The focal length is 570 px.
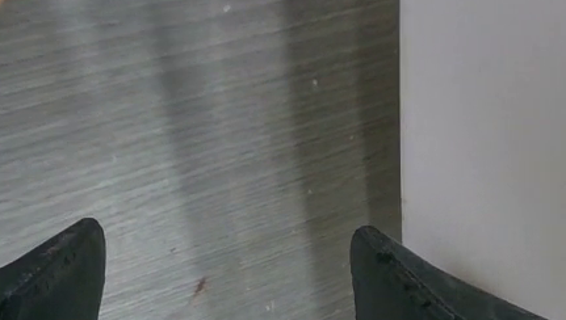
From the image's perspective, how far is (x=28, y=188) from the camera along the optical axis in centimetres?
21.7

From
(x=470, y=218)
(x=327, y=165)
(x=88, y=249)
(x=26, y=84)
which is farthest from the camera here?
(x=327, y=165)

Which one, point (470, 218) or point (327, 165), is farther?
point (327, 165)

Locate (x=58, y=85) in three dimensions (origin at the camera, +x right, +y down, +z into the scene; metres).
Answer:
(-0.086, -0.028, 0.211)

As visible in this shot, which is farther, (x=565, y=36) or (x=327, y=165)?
(x=327, y=165)

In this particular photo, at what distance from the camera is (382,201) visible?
11.75 inches

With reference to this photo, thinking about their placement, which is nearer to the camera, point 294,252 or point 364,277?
point 364,277

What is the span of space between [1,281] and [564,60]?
0.13 meters

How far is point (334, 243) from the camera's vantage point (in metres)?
0.29

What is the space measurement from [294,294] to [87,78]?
0.15 meters

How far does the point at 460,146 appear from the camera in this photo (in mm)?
176

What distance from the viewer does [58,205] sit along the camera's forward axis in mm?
224

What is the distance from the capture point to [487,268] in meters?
0.18

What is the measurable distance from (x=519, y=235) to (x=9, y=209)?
0.18m

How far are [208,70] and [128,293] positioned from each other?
10.5cm

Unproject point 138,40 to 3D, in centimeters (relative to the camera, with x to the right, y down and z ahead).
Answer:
(-5.7, -4.7, 22.0)

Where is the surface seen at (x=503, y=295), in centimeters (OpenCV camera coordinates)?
(6.5, 4.0, 17.3)

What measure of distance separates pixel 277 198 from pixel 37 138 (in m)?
0.11

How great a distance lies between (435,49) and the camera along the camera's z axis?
6.93 inches

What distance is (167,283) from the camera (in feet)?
0.84

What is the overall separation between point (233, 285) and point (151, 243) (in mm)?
48

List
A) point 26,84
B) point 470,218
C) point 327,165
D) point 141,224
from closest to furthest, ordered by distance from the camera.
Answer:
point 470,218
point 26,84
point 141,224
point 327,165

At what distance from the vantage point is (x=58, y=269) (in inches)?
4.12
